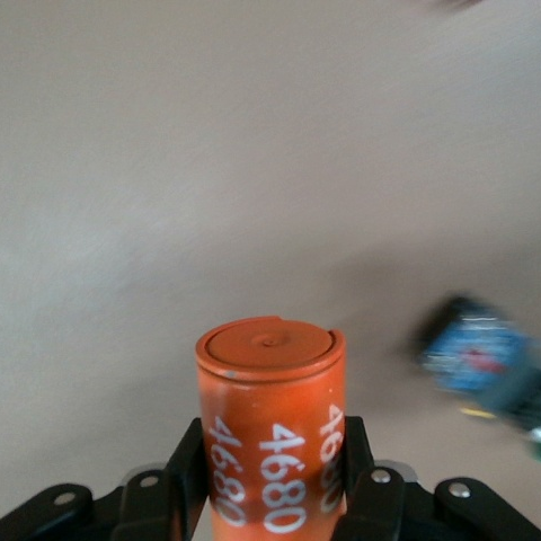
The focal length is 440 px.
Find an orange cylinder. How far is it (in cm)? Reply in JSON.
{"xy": [271, 372], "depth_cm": 11.3}
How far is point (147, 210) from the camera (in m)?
0.198
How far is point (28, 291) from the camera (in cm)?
21.6
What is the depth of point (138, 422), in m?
0.228
